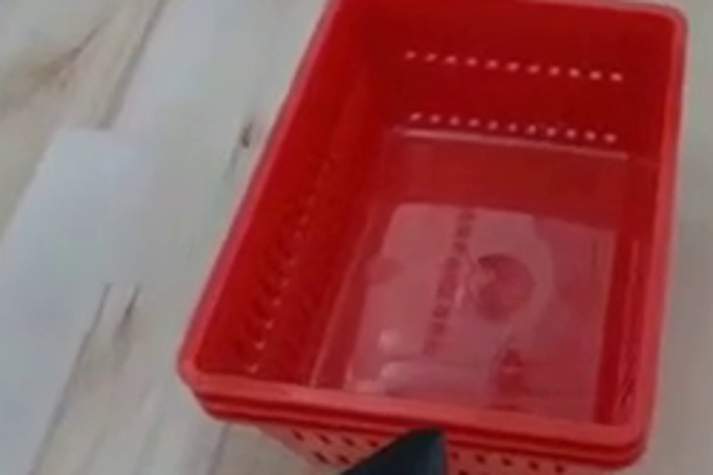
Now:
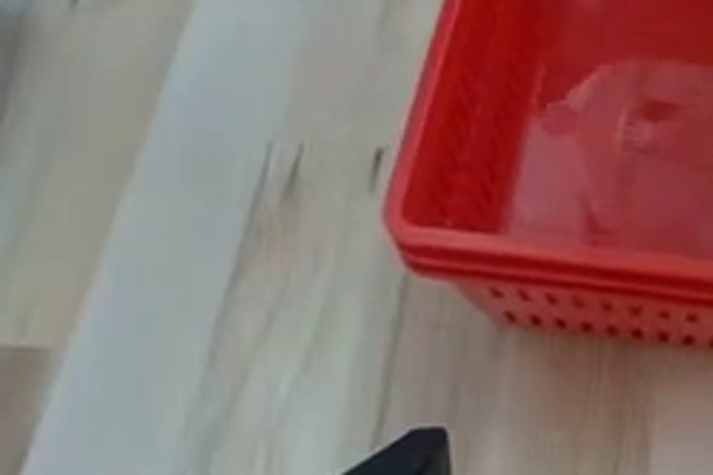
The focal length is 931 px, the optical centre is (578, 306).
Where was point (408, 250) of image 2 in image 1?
[201, 396]
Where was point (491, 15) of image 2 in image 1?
[310, 175]
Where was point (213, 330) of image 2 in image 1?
[29, 467]
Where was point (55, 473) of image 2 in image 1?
out of view
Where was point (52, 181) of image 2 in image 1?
out of view
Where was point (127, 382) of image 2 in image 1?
out of view
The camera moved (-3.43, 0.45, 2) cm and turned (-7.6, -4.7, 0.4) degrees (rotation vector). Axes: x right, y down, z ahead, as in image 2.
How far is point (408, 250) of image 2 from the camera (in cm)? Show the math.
Same point in image 1: (201, 396)
Lens distortion: small
Corrected for the turn = (201, 396) rotated by (7.6, 4.7, -0.4) degrees = (289, 274)
Parallax in x = 289 − 408 = -119 px
Pixels from centre = 289 − 578 = -289 px
Depth = (focal length × move right − pixels from centre × move ahead) / parallax = (931 × (-3.43) − (-289) × 2) / (-119) = (-3193.33 − (-578)) / (-119) = -2615.33 / (-119) = 22.0 cm
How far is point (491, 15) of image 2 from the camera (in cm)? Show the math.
Same point in image 1: (310, 175)
Lens distortion: small
Corrected for the turn = (310, 175) rotated by (7.6, 4.7, -0.4) degrees = (384, 52)
Parallax in x = 384 − 491 = -107 px
Pixels from centre = 384 − 578 = -194 px
Depth = (focal length × move right − pixels from centre × move ahead) / parallax = (931 × (-3.43) − (-194) × 2) / (-107) = (-3193.33 − (-388)) / (-107) = -2805.33 / (-107) = 26.2 cm
